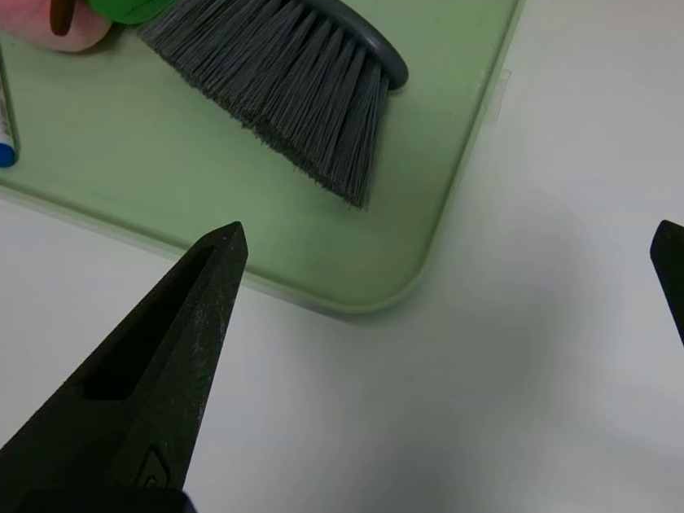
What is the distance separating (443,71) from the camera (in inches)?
10.27

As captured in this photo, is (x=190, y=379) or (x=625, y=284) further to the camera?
(x=625, y=284)

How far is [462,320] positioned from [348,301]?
5.2 cm

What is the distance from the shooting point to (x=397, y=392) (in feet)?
0.75

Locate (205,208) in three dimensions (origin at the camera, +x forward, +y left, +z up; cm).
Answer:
(27.6, 6.8, 2.4)

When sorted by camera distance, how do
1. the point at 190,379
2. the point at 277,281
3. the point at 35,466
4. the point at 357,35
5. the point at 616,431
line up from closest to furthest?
the point at 35,466 → the point at 190,379 → the point at 616,431 → the point at 357,35 → the point at 277,281

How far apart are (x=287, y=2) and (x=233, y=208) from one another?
0.327 feet

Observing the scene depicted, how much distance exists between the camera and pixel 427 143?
253 millimetres

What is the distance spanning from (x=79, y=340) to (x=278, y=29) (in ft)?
0.59

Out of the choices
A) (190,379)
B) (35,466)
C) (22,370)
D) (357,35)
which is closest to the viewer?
(35,466)

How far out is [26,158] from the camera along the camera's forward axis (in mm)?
316

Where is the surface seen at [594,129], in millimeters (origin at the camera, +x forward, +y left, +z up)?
(235, -117, 59)

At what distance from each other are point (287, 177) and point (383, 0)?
0.359 ft

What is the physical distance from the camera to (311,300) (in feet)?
0.81

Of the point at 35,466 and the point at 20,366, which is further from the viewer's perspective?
the point at 20,366

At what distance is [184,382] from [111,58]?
0.29 m

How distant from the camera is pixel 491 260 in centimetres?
23.2

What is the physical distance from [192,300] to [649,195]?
0.21m

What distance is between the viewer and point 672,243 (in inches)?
4.05

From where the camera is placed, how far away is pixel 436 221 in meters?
0.24

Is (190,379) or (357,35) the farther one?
(357,35)

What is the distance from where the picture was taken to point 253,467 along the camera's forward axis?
23.7cm

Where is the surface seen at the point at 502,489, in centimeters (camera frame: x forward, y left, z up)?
(20.6, -6.5, -9.4)
